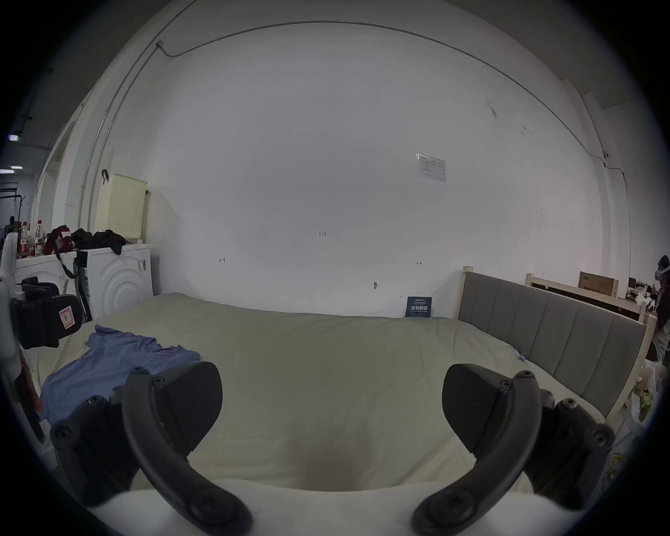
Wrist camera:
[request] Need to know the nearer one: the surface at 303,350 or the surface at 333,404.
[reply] surface at 333,404
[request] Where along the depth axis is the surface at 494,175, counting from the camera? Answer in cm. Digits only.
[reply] 110.3
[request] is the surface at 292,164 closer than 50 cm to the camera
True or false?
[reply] False
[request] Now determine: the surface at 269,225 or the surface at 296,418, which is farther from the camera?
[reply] surface at 269,225
